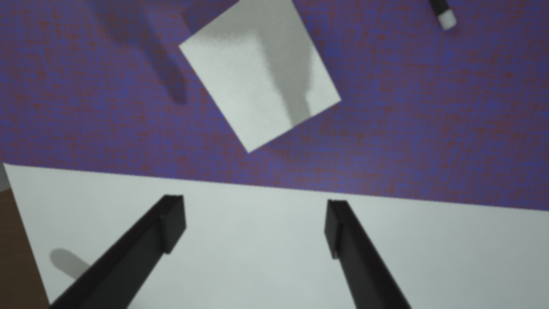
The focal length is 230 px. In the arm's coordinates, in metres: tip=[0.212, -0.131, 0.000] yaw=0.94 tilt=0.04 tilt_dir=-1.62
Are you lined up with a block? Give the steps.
Block: pixel (261, 69)
Where the gripper would land: (267, 158)
Offset right in the picture ~ -0.003 m
Offset up in the picture ~ 0.063 m
Picture right, in the arm's axes = (cos(yaw), sin(yaw)) = (cos(0.94), sin(0.94)) = (0.590, 0.808)
Picture up, in the arm's axes = (-sin(yaw), cos(yaw)) = (-0.808, 0.590)
Move = offset right * picture right + offset up * picture up = -0.003 * (0.590, 0.808) + 0.063 * (-0.808, 0.590) = (-0.053, 0.035) m
New position = tip + move = (0.212, -0.131) + (-0.053, 0.035) = (0.159, -0.096) m
Distance to move = sqrt((-0.053)**2 + 0.035**2) = 0.064 m
Lined up (within 0.02 m)? 0.064 >= 0.02, so no
